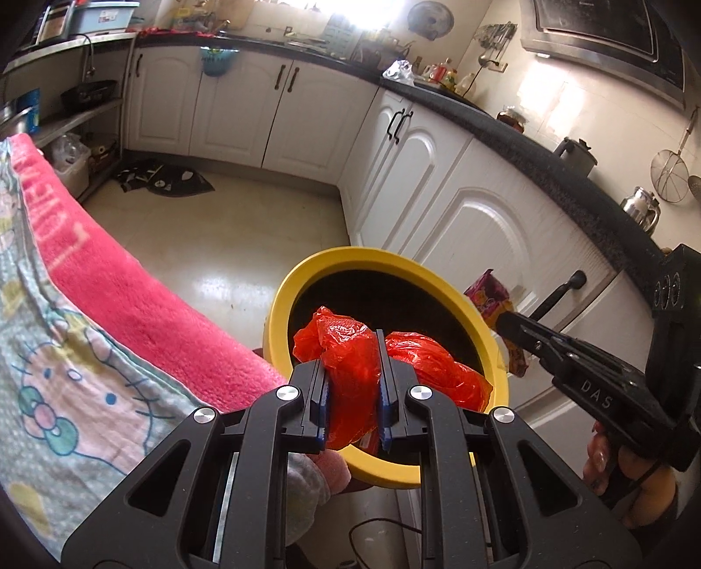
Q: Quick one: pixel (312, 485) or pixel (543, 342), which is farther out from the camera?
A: Pixel (543, 342)
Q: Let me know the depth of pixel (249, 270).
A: 934mm
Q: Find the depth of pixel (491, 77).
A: 1051mm
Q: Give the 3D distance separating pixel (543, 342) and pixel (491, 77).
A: 1644mm
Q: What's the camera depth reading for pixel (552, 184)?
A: 271mm
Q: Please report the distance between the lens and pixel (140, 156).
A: 1035mm
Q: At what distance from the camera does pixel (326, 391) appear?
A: 82mm
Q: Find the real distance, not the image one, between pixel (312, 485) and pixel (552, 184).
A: 407mm
